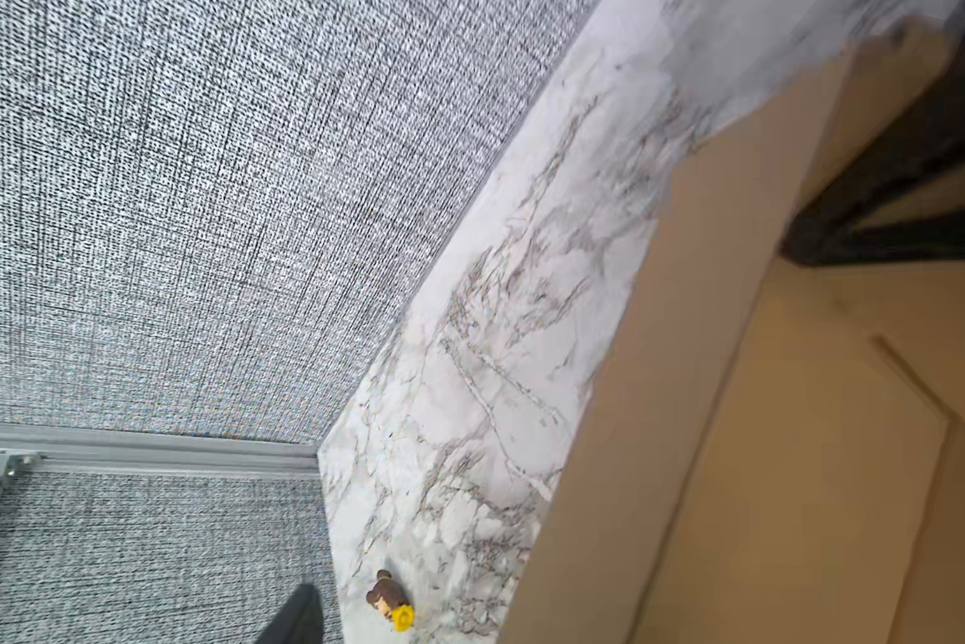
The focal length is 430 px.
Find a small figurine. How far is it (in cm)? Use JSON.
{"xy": [386, 598], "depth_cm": 43.3}
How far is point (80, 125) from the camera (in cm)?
35.2
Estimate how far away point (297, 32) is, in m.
0.353
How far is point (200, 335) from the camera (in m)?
0.529
